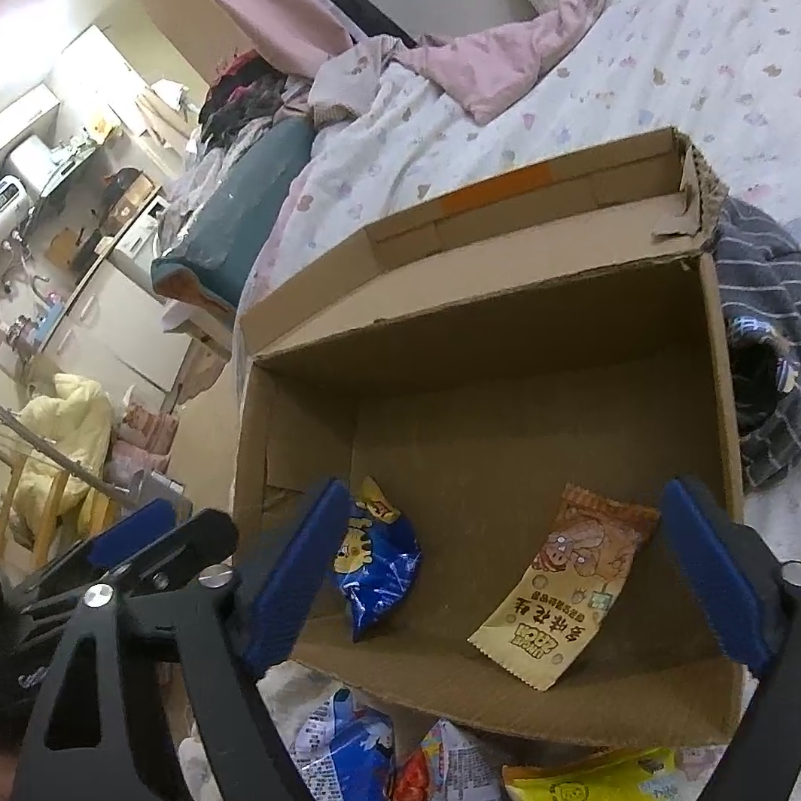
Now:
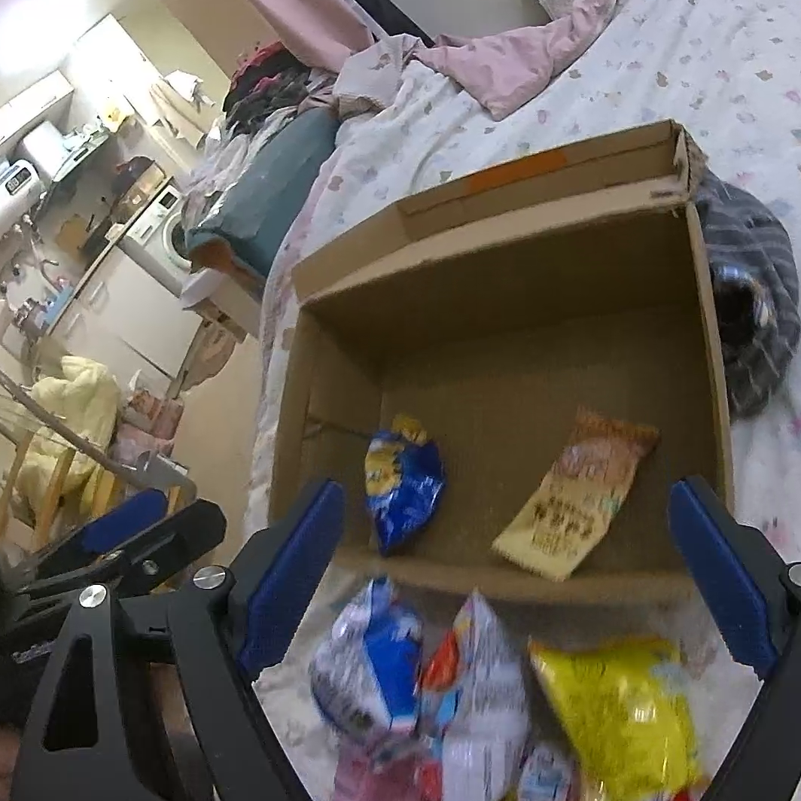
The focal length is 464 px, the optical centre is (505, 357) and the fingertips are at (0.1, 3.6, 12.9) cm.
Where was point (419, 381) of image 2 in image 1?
[393, 438]
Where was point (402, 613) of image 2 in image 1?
[370, 722]
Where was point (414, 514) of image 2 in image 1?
[386, 595]
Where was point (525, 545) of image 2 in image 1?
[505, 643]
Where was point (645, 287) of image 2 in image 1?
[648, 335]
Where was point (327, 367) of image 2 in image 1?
[284, 430]
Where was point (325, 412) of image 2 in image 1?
[286, 480]
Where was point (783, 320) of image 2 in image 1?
out of view
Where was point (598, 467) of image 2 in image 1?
[589, 558]
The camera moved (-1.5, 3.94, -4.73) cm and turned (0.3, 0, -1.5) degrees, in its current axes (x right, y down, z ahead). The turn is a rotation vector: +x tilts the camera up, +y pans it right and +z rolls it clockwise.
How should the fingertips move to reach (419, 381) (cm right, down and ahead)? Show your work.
Match in image 1: (393, 438)
Lens distortion: small
Without the rotation = (393, 438) rotated by (-0.3, 0, 1.5) degrees = (391, 438)
Shift in y = 438 − 381 = 57 px
Pixels from centre = 438 − 357 = 81 px
Depth = (focal length × move down − pixels from centre × move ahead) / shift = (464 × 3.94 − 81 × (-4.73)) / 57 = (1828.16 − (-383.13)) / 57 = 2211.29 / 57 = 38.8 cm
Right of the camera = (x − centre x) × depth / focal length = (419 − 505) × 38.8 / 464 = -7.2 cm
Down from the camera = (y − centre y) × depth / focal length = (381 − 357) × 38.8 / 464 = 2.0 cm
From the fingertips = (right, down, depth) − fingertips = (-7.2, 2.0, 38.8) − (0.1, 3.6, 12.9) = (-7.3, -1.6, 25.9) cm
Between the fingers? no
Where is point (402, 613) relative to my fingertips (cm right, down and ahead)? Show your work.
Match in image 1: (370, 722)
Lens distortion: too large to triangulate
Estimated depth ≈ 20.4 cm
Right of the camera ≈ -5.2 cm
Down from the camera ≈ 12.9 cm
From the fingertips = (right, down, depth) − fingertips = (-5.2, 12.9, 20.4) − (0.1, 3.6, 12.9) = (-5.3, 9.3, 7.5) cm
Between the fingers? no
